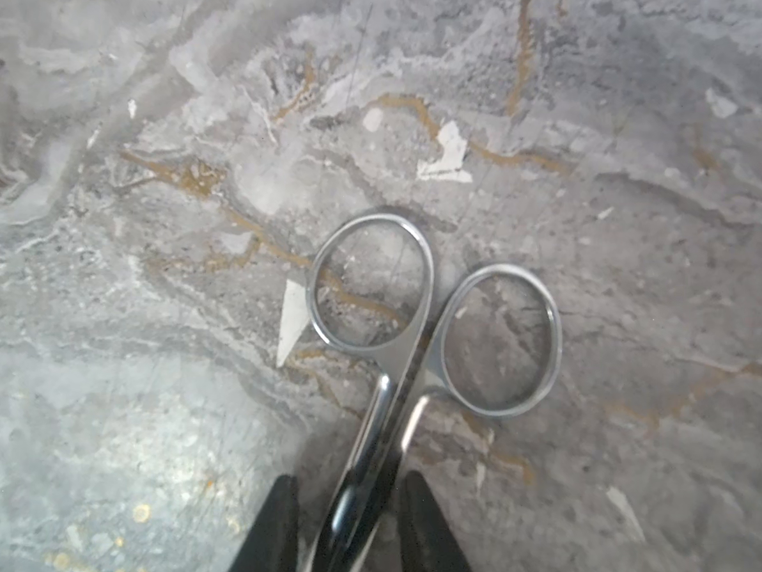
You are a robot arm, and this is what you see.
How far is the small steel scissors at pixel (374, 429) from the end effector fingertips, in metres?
About 0.015 metres straight-line.
